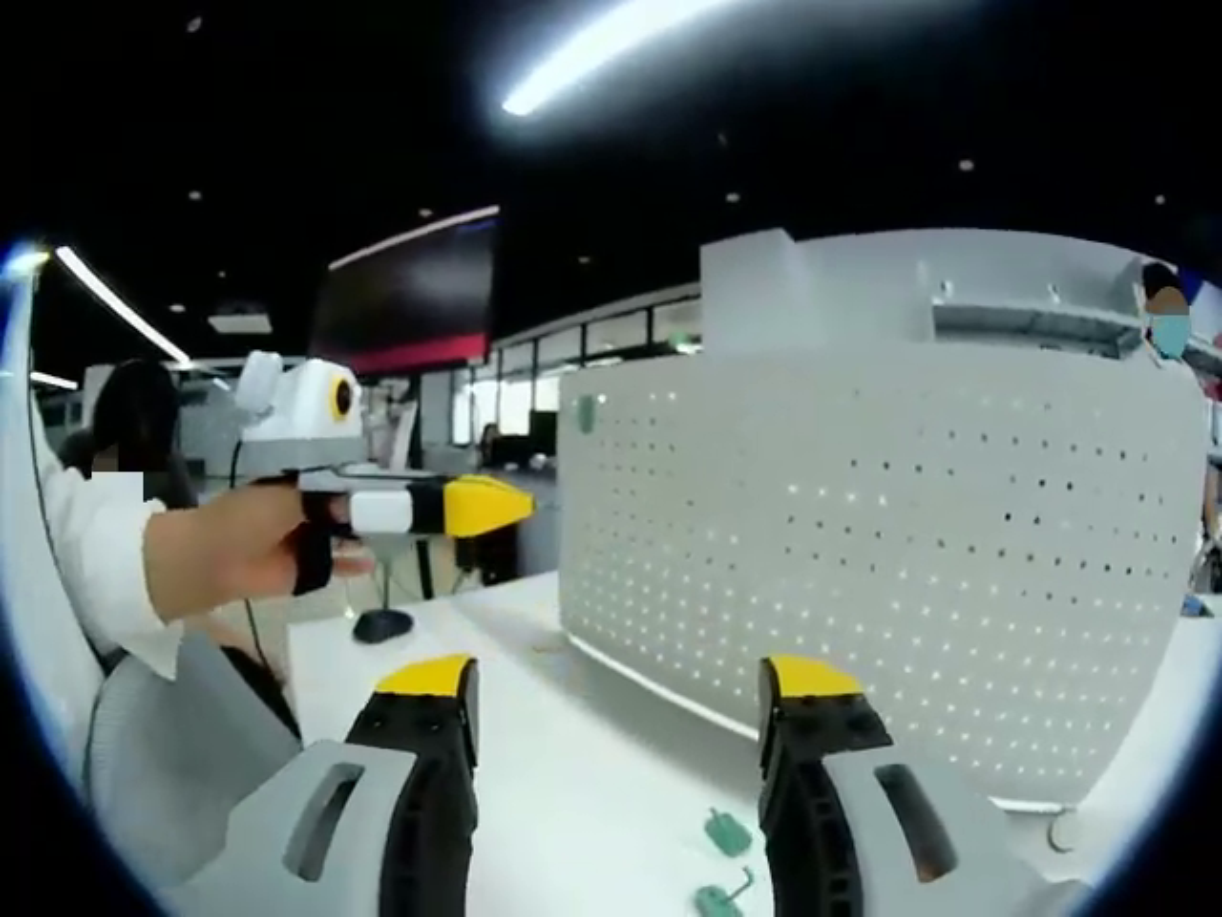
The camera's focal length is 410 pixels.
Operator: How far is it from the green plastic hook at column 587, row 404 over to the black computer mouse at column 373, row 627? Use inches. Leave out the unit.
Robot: 17.0
